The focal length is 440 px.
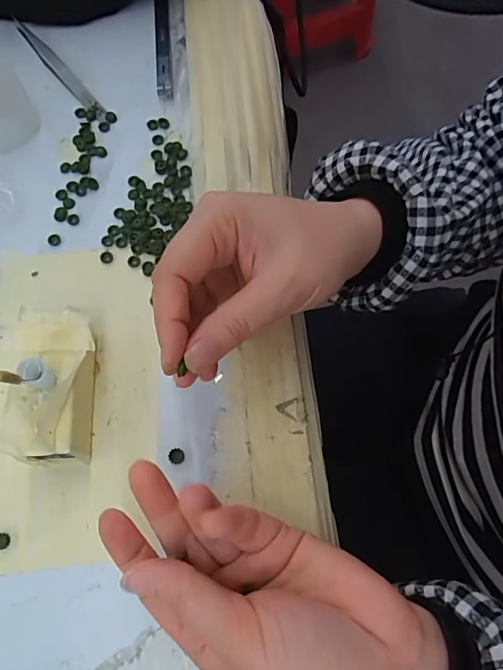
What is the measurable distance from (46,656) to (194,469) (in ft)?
0.39

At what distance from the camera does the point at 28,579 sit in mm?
213

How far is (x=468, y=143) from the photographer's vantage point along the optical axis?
1.035ft

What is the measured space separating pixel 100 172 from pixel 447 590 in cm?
32.3

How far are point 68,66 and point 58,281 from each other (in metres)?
0.18

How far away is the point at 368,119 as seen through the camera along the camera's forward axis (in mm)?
1635

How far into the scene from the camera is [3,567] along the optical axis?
0.21m

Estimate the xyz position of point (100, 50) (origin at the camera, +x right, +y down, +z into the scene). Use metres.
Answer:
(-0.121, -0.220, 0.367)

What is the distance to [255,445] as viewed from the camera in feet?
0.80

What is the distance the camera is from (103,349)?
26.6 centimetres

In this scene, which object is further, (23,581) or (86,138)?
(86,138)

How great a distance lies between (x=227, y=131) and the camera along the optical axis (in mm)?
329

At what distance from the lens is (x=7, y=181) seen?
0.31 meters

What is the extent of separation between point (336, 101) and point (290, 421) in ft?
5.10

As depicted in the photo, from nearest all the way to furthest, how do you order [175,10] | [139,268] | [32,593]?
[32,593]
[139,268]
[175,10]

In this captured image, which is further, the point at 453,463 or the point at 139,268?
the point at 453,463

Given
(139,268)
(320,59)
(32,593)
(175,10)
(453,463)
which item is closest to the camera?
(32,593)

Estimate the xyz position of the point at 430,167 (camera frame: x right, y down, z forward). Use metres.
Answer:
(0.106, -0.098, 0.286)

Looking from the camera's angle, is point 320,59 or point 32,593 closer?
point 32,593

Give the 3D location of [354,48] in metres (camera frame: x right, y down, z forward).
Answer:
(0.303, -0.852, 1.468)

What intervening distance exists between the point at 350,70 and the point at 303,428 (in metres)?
1.55

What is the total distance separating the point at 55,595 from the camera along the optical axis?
0.692ft

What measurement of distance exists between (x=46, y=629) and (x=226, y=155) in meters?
0.31
